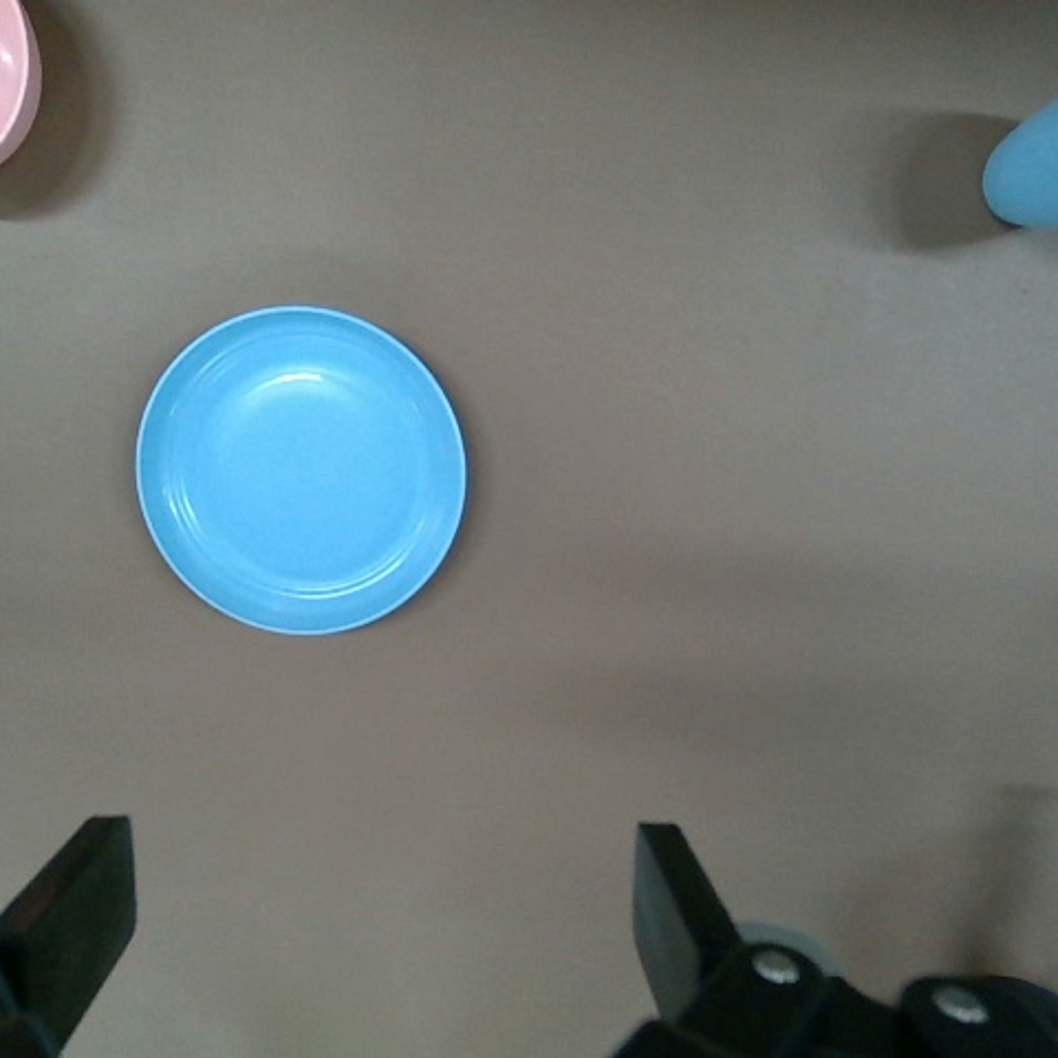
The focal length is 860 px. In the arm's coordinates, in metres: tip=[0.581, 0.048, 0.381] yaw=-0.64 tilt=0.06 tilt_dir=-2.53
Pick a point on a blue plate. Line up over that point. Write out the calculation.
Blue plate: pixel (303, 468)
Where the gripper would land: (436, 523)
Gap right in the picture ≈ -0.083 m
Gap up in the picture ≈ 0.034 m
Picture right, in the arm's axes = (cos(yaw), sin(yaw)) = (cos(-0.64), sin(-0.64)) = (0.802, -0.597)
Picture up, in the arm's axes = (-sin(yaw), cos(yaw)) = (0.597, 0.802)
Move = gap right * picture right + gap up * picture up = -0.083 * (0.802, -0.597) + 0.034 * (0.597, 0.802) = (-0.046, 0.077) m
Target = tip + move = (0.581, 0.048) + (-0.046, 0.077) = (0.535, 0.125) m
Distance to move = sqrt((-0.046)^2 + 0.077^2) = 0.090 m
Lined up before the move (within 0.02 m)? 0.090 >= 0.02, so no
